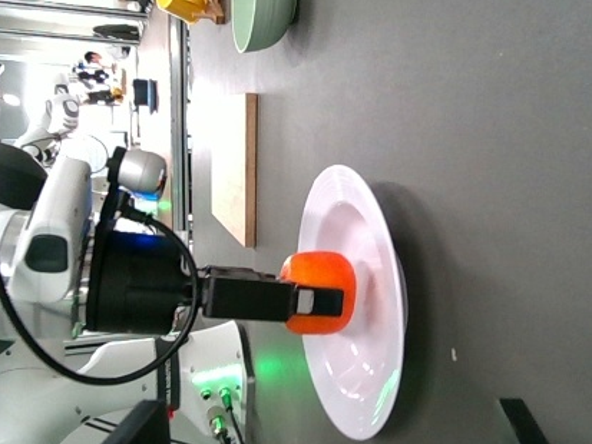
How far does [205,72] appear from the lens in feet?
4.197

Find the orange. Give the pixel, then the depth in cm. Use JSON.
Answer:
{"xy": [320, 267], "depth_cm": 45.5}

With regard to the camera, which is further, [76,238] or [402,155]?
[402,155]

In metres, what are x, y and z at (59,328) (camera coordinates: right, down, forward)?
(-0.157, 0.072, 0.389)

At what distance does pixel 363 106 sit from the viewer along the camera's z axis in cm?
48.2

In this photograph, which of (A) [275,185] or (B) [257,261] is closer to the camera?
(A) [275,185]

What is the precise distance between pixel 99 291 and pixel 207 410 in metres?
0.603

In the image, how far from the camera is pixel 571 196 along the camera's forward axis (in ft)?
0.842

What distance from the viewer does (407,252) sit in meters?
0.411

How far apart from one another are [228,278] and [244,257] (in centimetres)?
55.4

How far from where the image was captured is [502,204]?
305 millimetres

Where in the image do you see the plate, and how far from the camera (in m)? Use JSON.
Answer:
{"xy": [361, 308], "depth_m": 0.468}

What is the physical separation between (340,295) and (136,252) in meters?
0.156

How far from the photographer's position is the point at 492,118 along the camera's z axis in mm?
312

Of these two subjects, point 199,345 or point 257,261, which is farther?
point 199,345

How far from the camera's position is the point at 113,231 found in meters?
0.402

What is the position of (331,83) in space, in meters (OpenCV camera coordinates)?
(0.036, -0.138, 0.551)

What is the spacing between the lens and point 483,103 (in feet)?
1.047

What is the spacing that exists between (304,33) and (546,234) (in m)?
0.429
